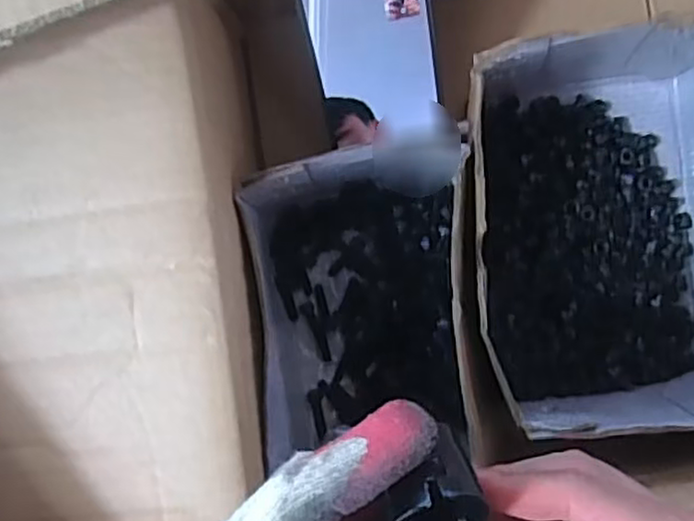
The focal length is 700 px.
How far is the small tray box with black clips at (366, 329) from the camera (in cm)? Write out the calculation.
Edges: (328, 152), (328, 440)
Physical span ≈ 17.3 cm
Span in the image = 440 − 152 = 288 px
Distance from the camera = focal length × physical span / span in the image = 700 × 17.3 / 288 = 42.0 cm
